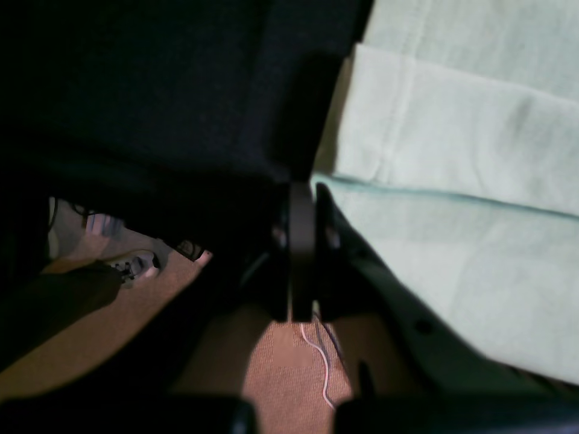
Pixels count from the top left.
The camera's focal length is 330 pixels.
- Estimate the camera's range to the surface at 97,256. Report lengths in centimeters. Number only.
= 91.2
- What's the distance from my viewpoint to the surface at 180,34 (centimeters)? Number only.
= 12.8
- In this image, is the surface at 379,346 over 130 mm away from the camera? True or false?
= false
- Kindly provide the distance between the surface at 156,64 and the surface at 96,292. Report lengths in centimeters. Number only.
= 75.5
